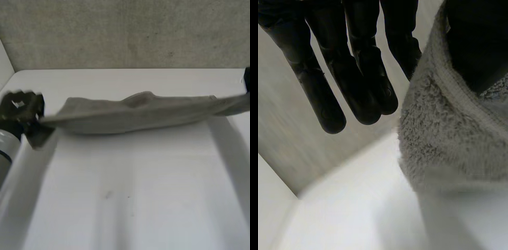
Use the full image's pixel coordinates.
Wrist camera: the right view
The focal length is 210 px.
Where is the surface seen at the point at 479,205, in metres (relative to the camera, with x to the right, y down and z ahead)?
(0.115, 0.096, 0.237)

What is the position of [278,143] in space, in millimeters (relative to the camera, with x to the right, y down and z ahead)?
(-320, 59, 642)

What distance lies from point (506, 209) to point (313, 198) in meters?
0.491

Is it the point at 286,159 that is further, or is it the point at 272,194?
the point at 286,159

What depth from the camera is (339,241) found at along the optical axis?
0.329m

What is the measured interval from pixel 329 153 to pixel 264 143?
19.5 centimetres

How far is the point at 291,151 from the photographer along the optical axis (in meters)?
0.651

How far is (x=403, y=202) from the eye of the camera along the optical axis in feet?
1.063

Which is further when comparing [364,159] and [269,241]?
[364,159]

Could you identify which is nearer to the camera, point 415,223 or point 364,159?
point 415,223

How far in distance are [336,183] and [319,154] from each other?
0.142 metres

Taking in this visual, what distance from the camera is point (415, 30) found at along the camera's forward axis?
2.153 feet

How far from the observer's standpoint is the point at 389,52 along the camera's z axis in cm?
65.1

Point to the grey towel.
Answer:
(454,146)

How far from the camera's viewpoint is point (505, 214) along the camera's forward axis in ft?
0.682

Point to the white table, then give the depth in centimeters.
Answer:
(355, 219), 35.8 centimeters

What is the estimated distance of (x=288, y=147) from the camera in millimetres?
648

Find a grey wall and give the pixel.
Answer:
(266,120)

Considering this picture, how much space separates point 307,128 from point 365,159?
0.209 meters

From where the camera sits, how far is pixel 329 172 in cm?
68.2
